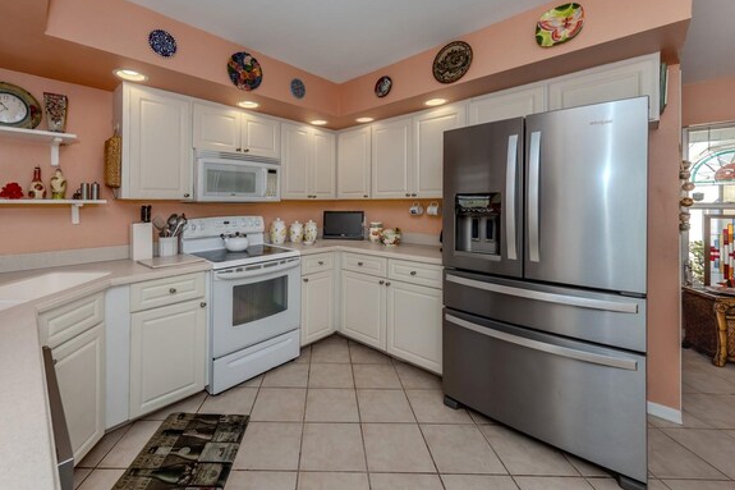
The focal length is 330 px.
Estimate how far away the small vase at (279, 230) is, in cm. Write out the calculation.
Opposite edges: (278, 217), (278, 245)
True span ≈ 27.1 cm
Span in the image = 245 - 217 = 28 px
Distance = focal length · true span / span in the image = 330 · 27.1 / 28 = 319.4 cm
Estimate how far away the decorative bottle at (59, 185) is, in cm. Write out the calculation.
Opposite edges: (58, 167), (58, 199)
True span ≈ 20.9 cm
Span in the image = 199 - 167 = 32 px
Distance = focal length · true span / span in the image = 330 · 20.9 / 32 = 215.5 cm
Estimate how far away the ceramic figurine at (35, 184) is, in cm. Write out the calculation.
Opposite edges: (38, 165), (36, 199)
True span ≈ 21.3 cm
Span in the image = √((38 - 36)² + (199 - 165)²) = 34 px
Distance = focal length · true span / span in the image = 330 · 21.3 / 34 = 206.7 cm
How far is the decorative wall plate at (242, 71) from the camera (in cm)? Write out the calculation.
Opposite edges: (244, 51), (244, 90)
True span ≈ 29.0 cm
Span in the image = 90 - 51 = 39 px
Distance = focal length · true span / span in the image = 330 · 29.0 / 39 = 245.4 cm
